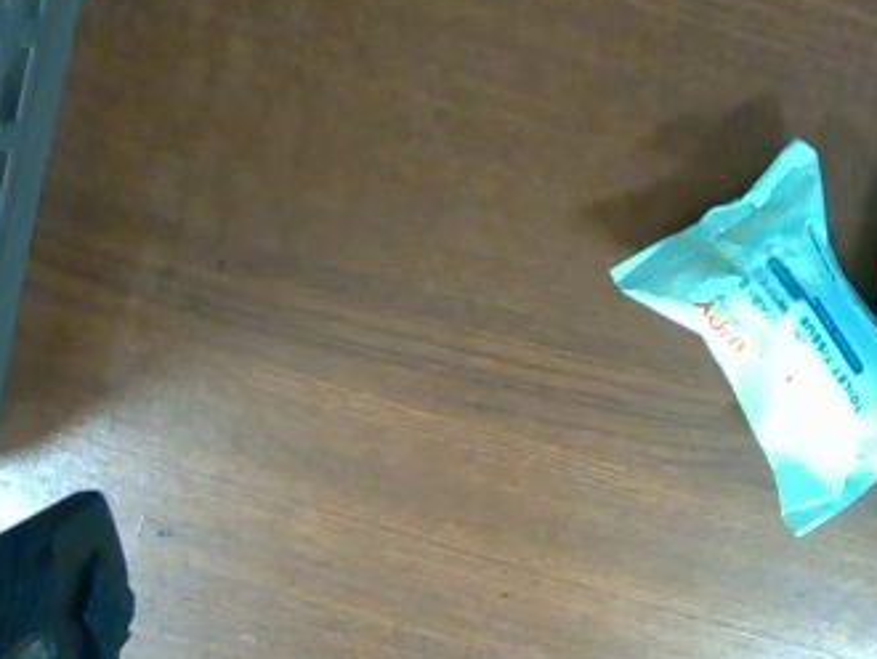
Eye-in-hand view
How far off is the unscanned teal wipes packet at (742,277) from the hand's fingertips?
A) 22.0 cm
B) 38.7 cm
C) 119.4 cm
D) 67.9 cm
A
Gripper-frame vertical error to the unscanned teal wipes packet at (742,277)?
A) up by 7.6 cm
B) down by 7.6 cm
B
